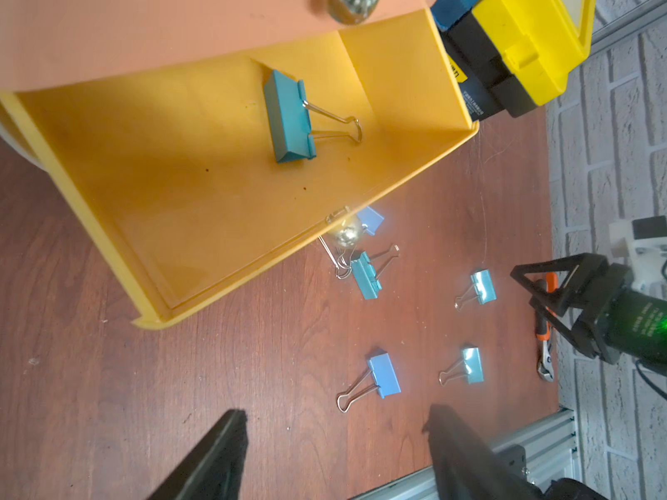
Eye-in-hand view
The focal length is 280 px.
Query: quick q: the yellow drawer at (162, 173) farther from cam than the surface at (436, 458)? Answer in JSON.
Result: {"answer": true}
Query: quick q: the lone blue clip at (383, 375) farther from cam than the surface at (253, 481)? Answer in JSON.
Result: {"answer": true}
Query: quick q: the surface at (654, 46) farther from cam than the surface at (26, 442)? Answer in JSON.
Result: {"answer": true}
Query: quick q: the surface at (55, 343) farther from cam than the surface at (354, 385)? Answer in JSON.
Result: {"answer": false}
